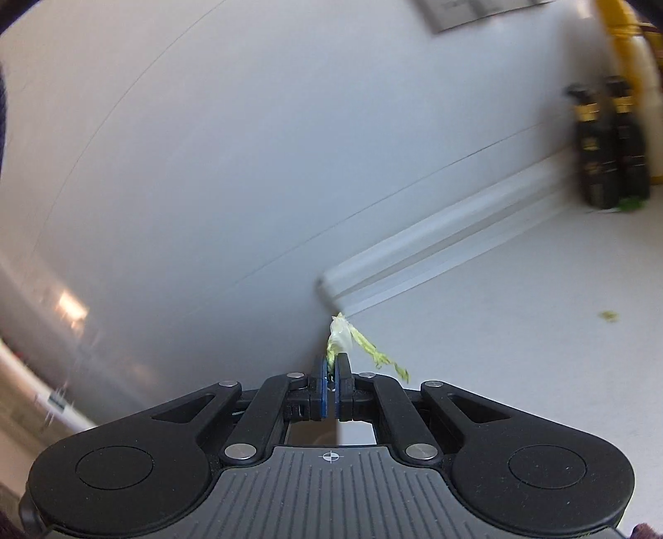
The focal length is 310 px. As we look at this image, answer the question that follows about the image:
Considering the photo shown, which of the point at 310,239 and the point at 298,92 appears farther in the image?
the point at 310,239

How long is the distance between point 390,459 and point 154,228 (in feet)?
1.399

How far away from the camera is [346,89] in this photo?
273 millimetres

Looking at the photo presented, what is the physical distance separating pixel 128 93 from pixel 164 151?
3.77 inches

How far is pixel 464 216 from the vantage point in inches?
13.42

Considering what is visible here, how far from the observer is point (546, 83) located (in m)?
0.236

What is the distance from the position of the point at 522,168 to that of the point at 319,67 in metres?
0.262

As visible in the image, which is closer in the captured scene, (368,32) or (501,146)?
(368,32)

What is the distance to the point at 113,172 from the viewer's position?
1.029ft

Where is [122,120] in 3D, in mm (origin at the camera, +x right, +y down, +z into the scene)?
(-258, -203, 272)

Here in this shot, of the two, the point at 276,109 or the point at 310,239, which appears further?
the point at 310,239

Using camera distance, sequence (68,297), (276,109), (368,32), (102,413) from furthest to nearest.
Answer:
1. (102,413)
2. (68,297)
3. (276,109)
4. (368,32)

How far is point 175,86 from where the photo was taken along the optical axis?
26.0cm

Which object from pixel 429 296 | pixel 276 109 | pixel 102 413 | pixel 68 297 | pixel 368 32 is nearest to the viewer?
pixel 368 32

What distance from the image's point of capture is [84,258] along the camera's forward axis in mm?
392

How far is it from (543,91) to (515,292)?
0.800ft

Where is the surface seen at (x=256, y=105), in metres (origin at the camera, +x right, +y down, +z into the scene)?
(-0.082, -0.194, 0.283)

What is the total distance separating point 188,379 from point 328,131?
54.7cm

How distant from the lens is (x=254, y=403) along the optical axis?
0.250 feet

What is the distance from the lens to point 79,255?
0.388 m

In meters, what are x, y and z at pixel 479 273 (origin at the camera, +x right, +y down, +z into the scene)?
(0.171, -0.015, 0.335)

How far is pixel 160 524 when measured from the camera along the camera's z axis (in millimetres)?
32

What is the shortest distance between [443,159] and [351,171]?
106 millimetres
